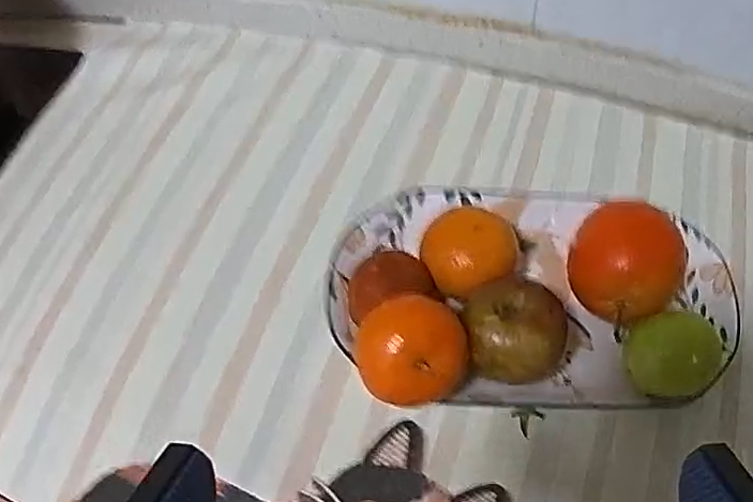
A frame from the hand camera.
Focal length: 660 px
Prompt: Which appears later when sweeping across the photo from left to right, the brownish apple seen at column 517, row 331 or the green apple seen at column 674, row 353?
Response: the green apple

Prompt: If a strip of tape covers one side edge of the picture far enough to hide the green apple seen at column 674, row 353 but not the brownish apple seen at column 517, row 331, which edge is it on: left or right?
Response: right

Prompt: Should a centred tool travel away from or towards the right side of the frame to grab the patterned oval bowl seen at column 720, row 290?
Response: towards

